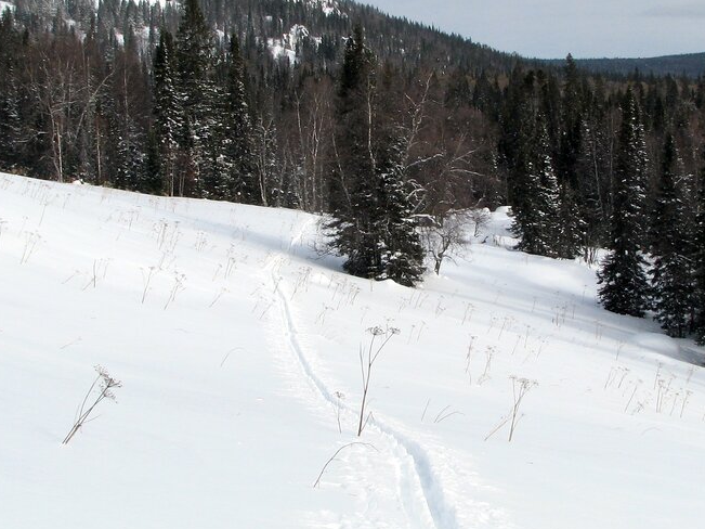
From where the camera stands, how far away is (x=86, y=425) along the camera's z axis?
12.6 ft

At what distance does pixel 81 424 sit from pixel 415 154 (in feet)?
71.9

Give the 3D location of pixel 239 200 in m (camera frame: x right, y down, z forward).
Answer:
(-8.67, -5.11, 53.48)

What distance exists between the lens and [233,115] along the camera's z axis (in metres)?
52.2

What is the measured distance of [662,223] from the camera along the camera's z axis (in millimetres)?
35669

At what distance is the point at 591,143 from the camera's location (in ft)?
212

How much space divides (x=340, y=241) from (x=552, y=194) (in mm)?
30850

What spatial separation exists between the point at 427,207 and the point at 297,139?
26407 millimetres

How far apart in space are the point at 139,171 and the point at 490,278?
32.9 metres

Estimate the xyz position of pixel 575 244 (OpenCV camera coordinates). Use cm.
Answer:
(1815, -165, 5234)

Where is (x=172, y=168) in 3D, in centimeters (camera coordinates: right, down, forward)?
(-1200, -655, 4663)

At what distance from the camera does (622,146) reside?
55.3 m

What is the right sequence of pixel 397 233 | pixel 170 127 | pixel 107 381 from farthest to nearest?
pixel 170 127, pixel 397 233, pixel 107 381

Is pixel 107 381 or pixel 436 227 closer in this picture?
pixel 107 381

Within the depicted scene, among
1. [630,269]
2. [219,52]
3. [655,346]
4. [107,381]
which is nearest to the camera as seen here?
[107,381]

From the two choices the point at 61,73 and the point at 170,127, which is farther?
the point at 170,127

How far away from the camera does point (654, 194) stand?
38.9 metres

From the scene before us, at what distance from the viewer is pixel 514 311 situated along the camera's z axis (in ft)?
77.8

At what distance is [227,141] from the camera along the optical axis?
50.2 m

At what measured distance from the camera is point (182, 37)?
4710 centimetres

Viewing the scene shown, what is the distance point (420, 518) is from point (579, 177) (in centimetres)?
6717

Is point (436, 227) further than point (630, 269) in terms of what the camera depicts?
No

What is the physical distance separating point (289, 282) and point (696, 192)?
28.1 meters
